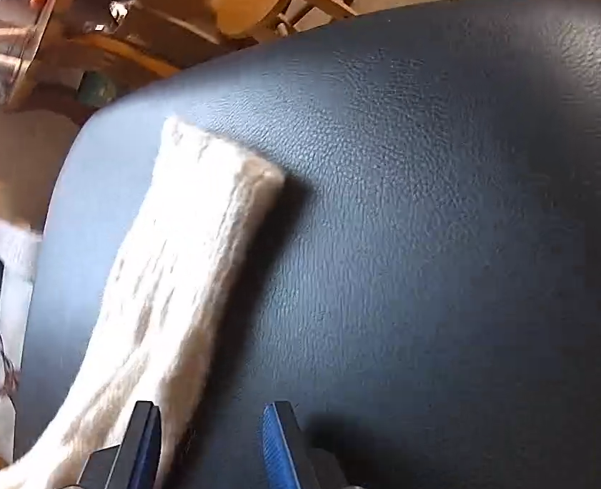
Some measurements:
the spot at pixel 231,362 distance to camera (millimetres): 151
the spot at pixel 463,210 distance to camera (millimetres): 105
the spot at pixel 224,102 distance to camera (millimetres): 195
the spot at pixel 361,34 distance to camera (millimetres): 144
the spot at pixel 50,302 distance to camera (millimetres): 334
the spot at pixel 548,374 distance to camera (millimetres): 81
